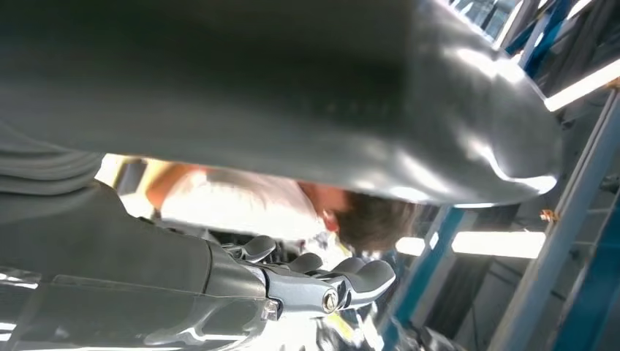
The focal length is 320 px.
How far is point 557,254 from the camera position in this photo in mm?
2210
